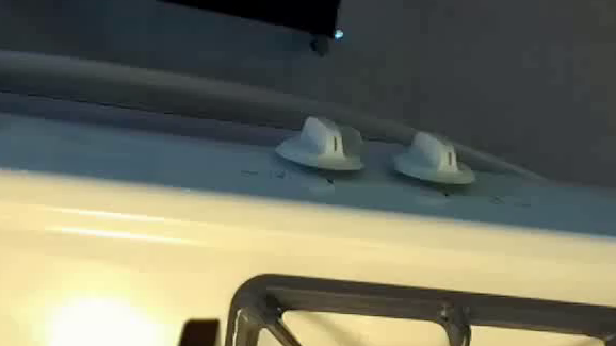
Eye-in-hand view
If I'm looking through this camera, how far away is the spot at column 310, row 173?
0.478 metres

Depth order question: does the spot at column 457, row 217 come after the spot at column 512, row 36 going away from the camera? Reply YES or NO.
NO

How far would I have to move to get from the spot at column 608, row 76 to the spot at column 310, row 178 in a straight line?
1.152 metres

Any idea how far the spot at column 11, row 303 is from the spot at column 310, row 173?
0.188 metres

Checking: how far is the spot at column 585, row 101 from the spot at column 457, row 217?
1.107 metres

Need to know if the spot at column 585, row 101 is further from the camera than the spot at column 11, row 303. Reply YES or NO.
YES

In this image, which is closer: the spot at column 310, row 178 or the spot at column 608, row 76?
The spot at column 310, row 178

